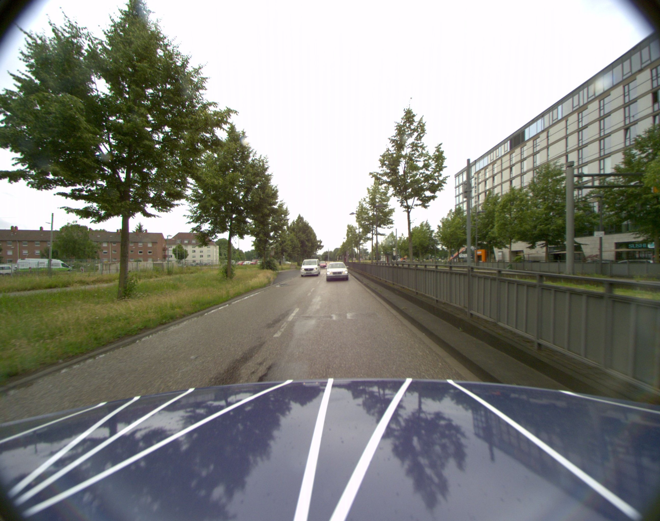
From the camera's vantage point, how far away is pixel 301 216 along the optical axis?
5903 cm

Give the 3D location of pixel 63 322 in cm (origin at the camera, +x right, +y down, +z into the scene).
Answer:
(-597, 133, 516)

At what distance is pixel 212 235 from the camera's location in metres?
19.7

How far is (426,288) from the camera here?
6.29m

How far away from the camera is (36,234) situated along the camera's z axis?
75.4 meters

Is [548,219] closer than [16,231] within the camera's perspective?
Yes

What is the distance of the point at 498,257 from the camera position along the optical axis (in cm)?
5579

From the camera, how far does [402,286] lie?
8439mm

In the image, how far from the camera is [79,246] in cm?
6042

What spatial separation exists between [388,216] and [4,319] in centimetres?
1866

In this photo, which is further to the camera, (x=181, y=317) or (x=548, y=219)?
(x=548, y=219)

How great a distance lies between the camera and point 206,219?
19839 millimetres

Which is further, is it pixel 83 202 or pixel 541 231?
pixel 541 231

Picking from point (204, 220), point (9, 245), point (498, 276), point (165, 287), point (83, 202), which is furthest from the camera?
point (9, 245)

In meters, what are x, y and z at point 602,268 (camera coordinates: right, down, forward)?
(15.11, 0.28, 12.93)

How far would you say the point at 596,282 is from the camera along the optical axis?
34.6 feet

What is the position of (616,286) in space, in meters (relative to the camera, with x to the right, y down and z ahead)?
(12.05, 0.99, 9.78)

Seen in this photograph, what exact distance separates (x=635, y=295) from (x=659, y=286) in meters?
0.95

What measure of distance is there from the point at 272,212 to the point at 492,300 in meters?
18.0

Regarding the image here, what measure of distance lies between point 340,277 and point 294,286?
422 centimetres

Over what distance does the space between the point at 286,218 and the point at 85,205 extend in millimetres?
21835

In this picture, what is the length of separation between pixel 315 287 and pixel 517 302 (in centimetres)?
1253

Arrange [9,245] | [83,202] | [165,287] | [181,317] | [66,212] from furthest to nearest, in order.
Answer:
1. [9,245]
2. [165,287]
3. [66,212]
4. [83,202]
5. [181,317]
